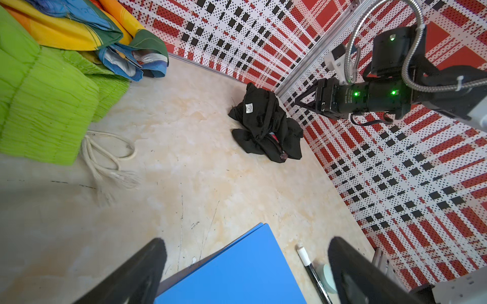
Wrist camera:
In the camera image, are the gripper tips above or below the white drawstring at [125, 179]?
below
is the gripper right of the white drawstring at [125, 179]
yes
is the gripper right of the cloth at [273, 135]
no
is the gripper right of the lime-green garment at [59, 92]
yes
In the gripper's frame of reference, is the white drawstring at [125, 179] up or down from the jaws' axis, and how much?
down by 5 cm
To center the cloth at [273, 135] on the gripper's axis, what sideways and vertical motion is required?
right by 8 cm, down by 10 cm
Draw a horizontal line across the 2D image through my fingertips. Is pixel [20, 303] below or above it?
below
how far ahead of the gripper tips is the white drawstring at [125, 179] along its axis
14 cm
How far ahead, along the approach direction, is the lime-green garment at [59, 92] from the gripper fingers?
9 cm
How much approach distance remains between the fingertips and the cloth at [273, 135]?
40 cm
